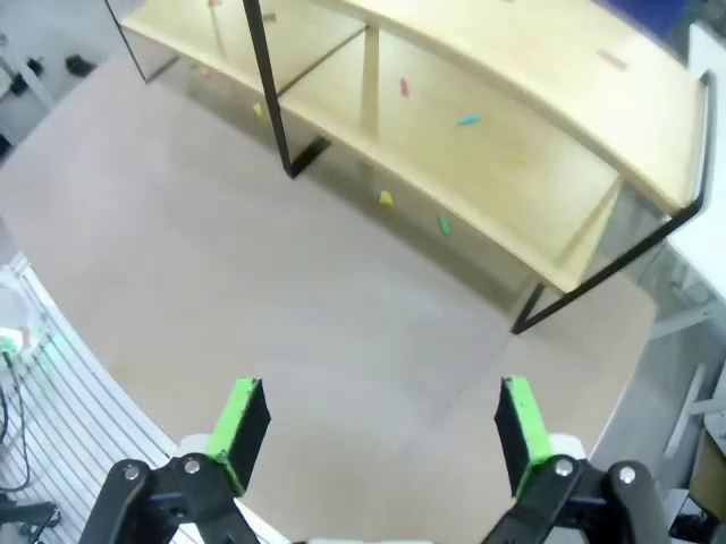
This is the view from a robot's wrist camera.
<question>Depth estimate for point 183,316, please. I need it in cm.</question>
<answer>I'd estimate 53.0 cm.</answer>
<question>Estimate the distance from the camera to point 457,342. I need it in cm.</question>
<answer>The camera is 52.8 cm from point 457,342.</answer>
<question>Who is nearer to the camera, point 439,68 or point 102,240?</question>
<answer>Closer: point 439,68</answer>
<question>Which is at a greater distance from the camera, point 352,108 or point 587,111?</question>
<answer>My answer is point 352,108.</answer>
<question>Straight-line distance, point 587,111 to point 439,68? I need it in cm.</question>
<answer>Close to 29.3 cm.</answer>
<question>Is point 658,203 at less than 14 cm from the camera?</question>
<answer>no</answer>
<question>Measure the straight-line distance from point 183,316 to point 352,108. I need it in cm.</question>
<answer>~35.4 cm</answer>
<question>Estimate the distance that separates point 102,240 and point 457,342. I need it in cm.</question>
<answer>roughly 56.4 cm</answer>
